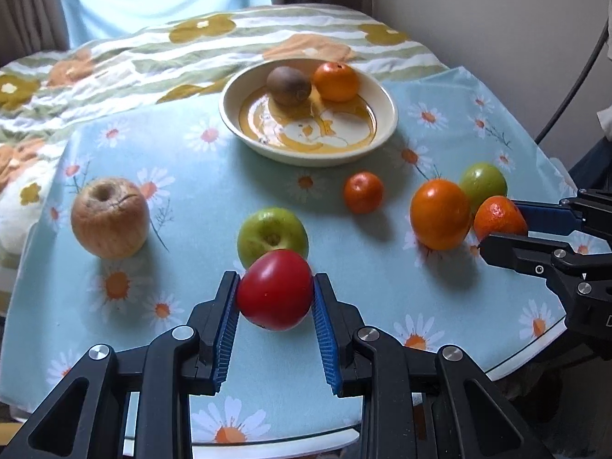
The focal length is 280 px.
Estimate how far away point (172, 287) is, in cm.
21.4
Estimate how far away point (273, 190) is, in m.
0.266
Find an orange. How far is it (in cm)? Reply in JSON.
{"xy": [335, 80], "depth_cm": 30.2}
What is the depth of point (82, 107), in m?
0.688
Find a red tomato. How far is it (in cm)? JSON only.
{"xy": [275, 289], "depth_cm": 10.2}
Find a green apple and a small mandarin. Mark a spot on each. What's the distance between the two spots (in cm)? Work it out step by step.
Green apple: at (272, 235), depth ≈ 19.0 cm
Small mandarin: at (364, 192), depth ≈ 22.9 cm
Difference in the image plane ≈ 8.2 cm
Depth difference = 22.9 - 19.0 = 3.9 cm
Distance = √(difference in the image plane² + depth difference²) = √(8.2² + 3.9²) = 9.1 cm
